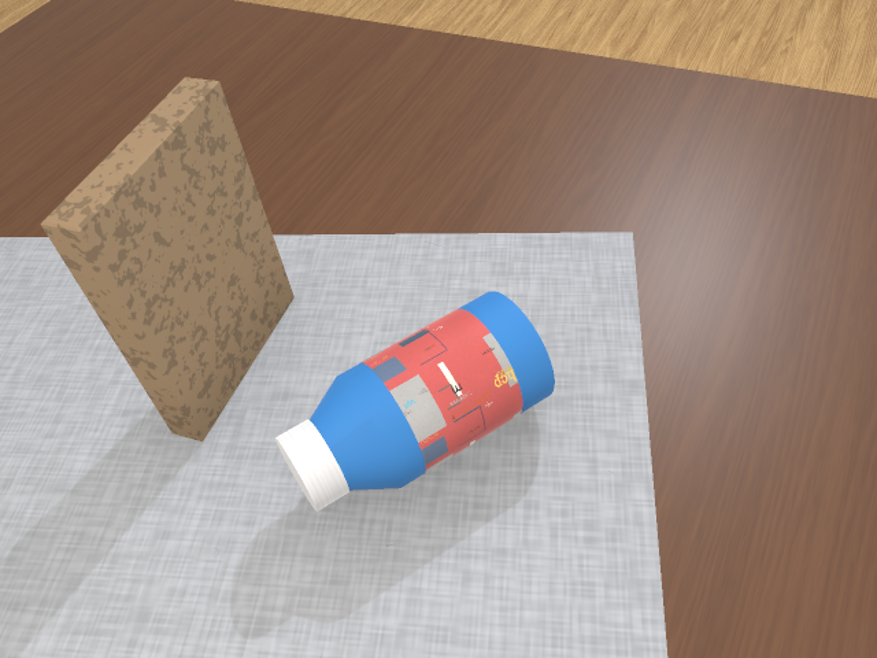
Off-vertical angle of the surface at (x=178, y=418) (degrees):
0
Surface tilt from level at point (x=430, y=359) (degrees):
7
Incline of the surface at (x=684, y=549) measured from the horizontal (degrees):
0
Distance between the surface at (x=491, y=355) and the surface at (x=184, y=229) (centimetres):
11.9
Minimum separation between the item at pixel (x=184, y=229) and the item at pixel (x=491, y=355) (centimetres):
4.4
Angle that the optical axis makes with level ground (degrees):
48
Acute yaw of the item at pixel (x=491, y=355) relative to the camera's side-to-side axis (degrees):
33
